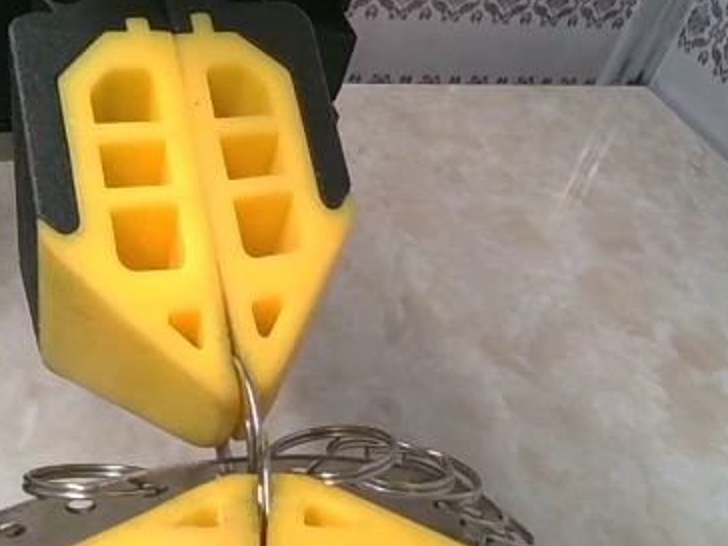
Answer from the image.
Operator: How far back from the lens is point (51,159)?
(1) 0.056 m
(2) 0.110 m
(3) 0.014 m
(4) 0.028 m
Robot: (2)
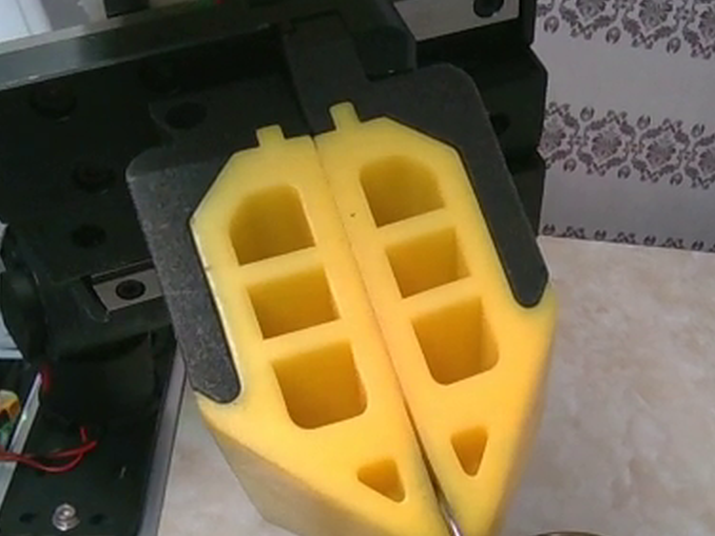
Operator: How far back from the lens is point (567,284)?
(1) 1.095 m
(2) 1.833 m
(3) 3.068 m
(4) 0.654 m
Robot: (4)
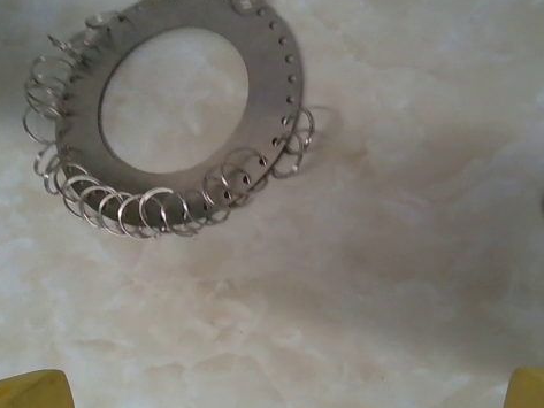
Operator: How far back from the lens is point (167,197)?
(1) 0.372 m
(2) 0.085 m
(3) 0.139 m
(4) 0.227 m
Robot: (4)
